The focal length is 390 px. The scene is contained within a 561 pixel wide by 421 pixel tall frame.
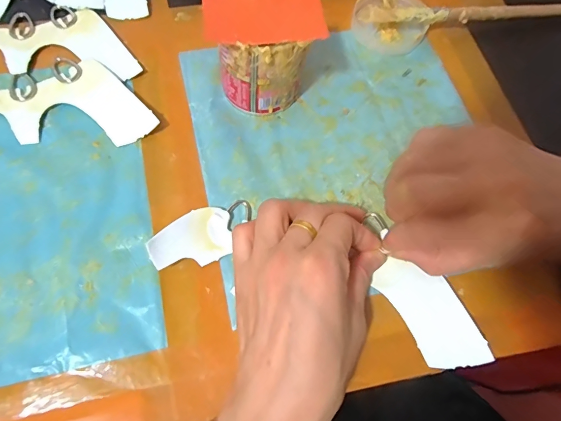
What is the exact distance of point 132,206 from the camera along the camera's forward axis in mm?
279

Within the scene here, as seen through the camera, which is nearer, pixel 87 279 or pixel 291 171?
pixel 87 279

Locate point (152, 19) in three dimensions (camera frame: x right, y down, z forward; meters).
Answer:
(-0.117, -0.173, 0.348)

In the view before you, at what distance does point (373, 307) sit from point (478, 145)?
11.9cm

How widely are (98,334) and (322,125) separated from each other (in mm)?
224

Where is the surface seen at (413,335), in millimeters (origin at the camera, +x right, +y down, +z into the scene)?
(85, 81, 261)

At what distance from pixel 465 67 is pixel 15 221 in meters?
0.385

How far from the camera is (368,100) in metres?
0.332

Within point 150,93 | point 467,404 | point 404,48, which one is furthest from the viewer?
point 467,404

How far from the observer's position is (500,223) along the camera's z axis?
8.20 inches

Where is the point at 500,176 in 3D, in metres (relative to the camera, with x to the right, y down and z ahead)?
(0.115, -0.018, 0.216)

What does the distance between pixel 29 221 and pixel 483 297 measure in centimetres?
31.8

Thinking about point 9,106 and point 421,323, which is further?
point 9,106

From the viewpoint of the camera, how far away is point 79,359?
0.775 feet

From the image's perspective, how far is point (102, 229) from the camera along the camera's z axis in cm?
26.9

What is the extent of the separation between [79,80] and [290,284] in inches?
9.69

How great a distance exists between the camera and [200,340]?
9.85 inches

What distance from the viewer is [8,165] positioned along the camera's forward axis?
0.921 feet

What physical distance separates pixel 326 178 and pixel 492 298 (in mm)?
139

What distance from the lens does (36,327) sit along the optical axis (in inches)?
9.47

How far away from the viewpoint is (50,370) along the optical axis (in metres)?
0.230

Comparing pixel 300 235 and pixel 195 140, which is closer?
pixel 300 235

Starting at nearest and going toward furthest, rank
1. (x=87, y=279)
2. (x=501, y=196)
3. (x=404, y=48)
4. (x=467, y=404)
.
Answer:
(x=501, y=196), (x=87, y=279), (x=404, y=48), (x=467, y=404)
